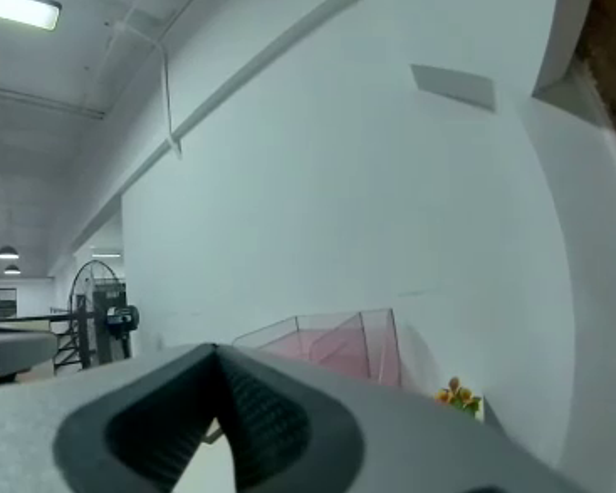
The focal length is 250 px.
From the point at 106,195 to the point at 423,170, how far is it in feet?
8.331

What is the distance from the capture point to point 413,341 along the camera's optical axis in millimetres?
734

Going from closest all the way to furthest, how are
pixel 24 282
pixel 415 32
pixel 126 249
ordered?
pixel 415 32, pixel 126 249, pixel 24 282

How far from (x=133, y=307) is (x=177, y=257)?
1.405 ft

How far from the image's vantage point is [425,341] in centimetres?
71.8

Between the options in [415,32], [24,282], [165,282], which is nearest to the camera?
[415,32]

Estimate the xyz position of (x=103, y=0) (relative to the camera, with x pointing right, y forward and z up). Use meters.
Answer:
(-1.340, 0.942, 1.842)

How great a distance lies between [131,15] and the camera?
1.114 m

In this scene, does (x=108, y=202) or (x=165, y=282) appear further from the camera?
(x=108, y=202)

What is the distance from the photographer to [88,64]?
1382 millimetres

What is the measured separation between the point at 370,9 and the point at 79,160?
155.20 inches

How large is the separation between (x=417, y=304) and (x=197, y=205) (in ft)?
3.540

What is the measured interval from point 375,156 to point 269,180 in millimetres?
417

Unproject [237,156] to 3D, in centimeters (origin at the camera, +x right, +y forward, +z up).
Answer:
(-30.6, 107.8, 41.1)

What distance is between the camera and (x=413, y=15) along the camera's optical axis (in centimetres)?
68.2

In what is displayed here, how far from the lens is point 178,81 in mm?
1247

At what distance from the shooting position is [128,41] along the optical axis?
1.361 meters

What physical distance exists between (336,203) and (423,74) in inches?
18.05

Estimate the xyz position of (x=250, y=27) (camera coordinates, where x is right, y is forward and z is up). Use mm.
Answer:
(-200, 946, 1043)

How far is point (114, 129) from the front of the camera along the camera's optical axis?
182.7 cm

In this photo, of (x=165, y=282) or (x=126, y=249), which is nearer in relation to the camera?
(x=165, y=282)

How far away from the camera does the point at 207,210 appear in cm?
118.0

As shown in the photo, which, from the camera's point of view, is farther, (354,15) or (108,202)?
(108,202)
